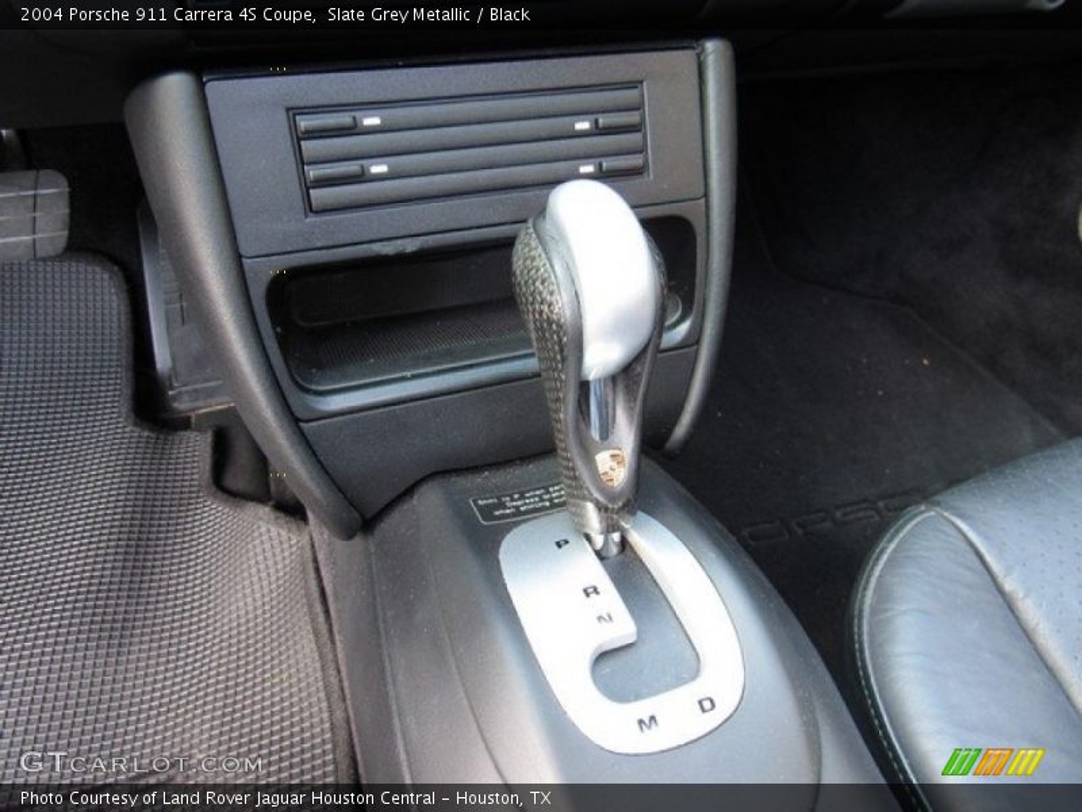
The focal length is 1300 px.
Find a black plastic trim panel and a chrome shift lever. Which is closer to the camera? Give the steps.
Black plastic trim panel: at (218, 276), depth ≈ 49.5 cm
Chrome shift lever: at (593, 343), depth ≈ 41.7 cm
Comparison: 41.7 < 49.5
Closer: chrome shift lever
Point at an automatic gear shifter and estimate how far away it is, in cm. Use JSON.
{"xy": [601, 481], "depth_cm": 45.6}
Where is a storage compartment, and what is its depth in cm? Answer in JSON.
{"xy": [426, 310], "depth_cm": 58.8}
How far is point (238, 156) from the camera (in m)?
0.49
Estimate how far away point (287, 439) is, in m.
0.52
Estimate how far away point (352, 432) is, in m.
0.53
